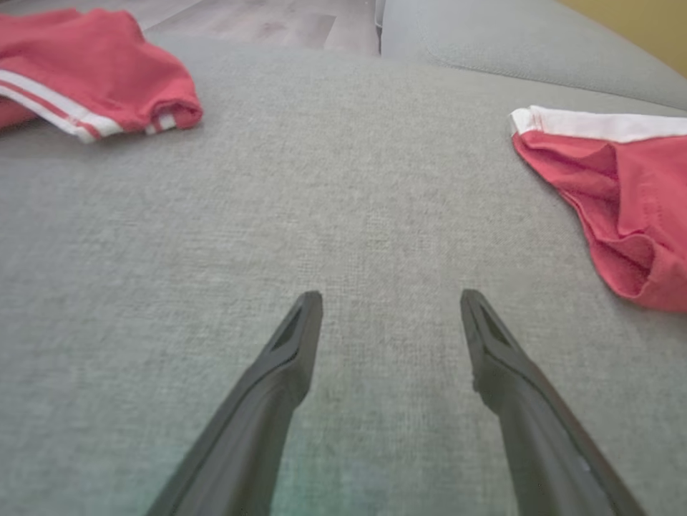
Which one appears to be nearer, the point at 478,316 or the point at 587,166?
the point at 478,316

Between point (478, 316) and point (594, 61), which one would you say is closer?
point (478, 316)

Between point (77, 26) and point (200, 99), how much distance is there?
0.062 m

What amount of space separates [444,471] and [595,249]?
0.387ft

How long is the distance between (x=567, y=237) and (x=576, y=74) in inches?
19.87

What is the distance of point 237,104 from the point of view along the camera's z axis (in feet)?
0.727

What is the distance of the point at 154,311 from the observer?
124 mm

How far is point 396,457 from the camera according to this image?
9.5cm

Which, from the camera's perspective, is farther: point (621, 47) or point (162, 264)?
point (621, 47)

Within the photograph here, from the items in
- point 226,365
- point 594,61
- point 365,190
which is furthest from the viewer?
point 594,61

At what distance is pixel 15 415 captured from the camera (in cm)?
10.2

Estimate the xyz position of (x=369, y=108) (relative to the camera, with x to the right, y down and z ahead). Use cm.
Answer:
(1.7, -9.6, 22.8)

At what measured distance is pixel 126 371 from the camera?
11.1cm

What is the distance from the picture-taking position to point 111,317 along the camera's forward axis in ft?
0.400

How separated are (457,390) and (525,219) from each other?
9.4cm

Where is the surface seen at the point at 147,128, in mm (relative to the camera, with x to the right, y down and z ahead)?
(-97, -65, 189)

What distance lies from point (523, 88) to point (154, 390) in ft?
1.110

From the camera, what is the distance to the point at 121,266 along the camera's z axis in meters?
0.135

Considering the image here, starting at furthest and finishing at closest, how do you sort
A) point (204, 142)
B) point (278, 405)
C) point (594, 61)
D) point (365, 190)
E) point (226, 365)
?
point (594, 61) → point (204, 142) → point (365, 190) → point (226, 365) → point (278, 405)

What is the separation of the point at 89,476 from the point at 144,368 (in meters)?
0.030

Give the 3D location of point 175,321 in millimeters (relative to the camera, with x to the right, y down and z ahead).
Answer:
(-55, 21, 121)

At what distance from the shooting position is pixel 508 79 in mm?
310

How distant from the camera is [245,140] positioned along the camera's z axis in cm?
19.1
